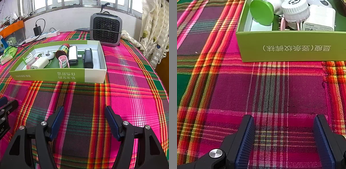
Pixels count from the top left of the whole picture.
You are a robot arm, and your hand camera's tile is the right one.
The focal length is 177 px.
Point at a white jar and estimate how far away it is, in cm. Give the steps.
Pixel: (295, 9)
Opposite edges: (282, 13), (309, 8)
Size in the image = sqrt((309 - 282)^2 + (13 - 8)^2) = 27 px
Actual size ≈ 2.7 cm
Distance from the camera = focal length * actual size / size in the image = 177 * 2.7 / 27 = 17.7 cm
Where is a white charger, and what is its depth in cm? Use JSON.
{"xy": [321, 19], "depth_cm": 17.3}
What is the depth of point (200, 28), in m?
0.204
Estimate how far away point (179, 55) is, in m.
0.174
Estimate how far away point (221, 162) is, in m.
0.074
